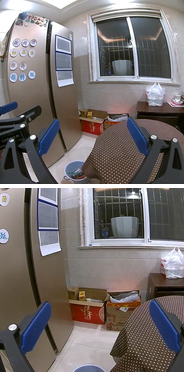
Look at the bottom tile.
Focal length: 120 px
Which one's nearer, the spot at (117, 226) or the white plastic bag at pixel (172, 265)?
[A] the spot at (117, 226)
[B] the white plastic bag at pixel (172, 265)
B
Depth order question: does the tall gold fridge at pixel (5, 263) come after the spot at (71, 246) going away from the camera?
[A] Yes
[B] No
B
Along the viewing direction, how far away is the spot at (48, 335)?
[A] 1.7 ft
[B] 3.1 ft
B
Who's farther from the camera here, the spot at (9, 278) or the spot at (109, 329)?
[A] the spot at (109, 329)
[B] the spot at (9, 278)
A
